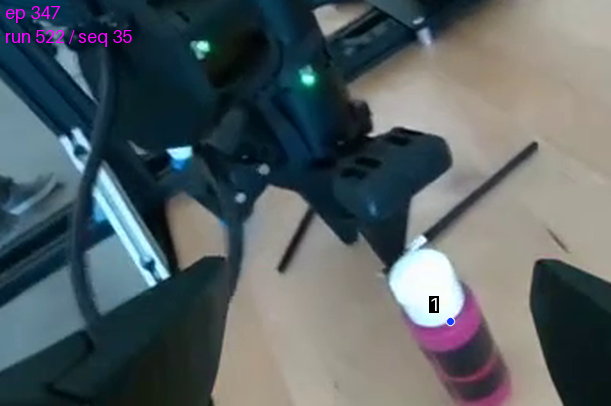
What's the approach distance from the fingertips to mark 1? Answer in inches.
around 4.5 inches

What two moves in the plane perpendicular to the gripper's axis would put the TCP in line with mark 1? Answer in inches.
right by 1.6 inches / down by 3.3 inches

